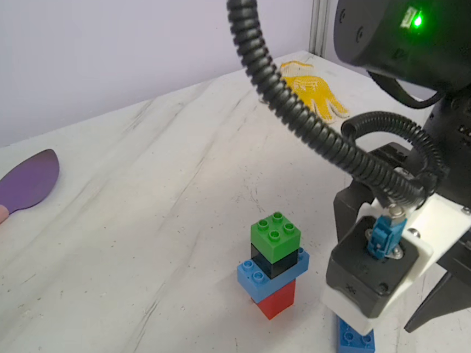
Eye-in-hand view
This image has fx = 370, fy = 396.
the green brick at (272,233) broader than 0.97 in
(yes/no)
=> Yes
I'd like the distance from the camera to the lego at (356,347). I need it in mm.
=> Close to 340 mm.
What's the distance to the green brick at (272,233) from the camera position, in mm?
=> 313 mm.
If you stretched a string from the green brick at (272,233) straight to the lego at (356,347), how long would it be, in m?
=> Around 0.128 m, point to point.
